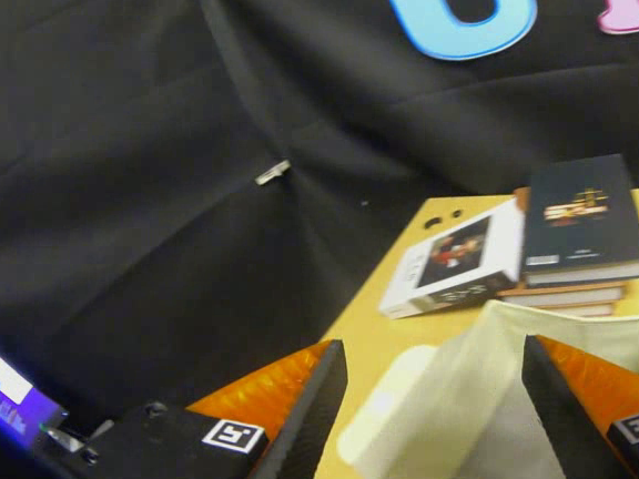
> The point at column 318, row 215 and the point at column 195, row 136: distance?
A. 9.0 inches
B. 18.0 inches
B.
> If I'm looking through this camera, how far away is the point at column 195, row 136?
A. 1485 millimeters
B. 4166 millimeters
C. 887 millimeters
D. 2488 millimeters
C.
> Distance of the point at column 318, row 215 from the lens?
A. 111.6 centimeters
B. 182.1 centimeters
A.
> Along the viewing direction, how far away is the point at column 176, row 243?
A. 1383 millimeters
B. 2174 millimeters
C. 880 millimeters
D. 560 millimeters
C.
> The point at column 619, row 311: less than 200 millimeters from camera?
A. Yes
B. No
B.
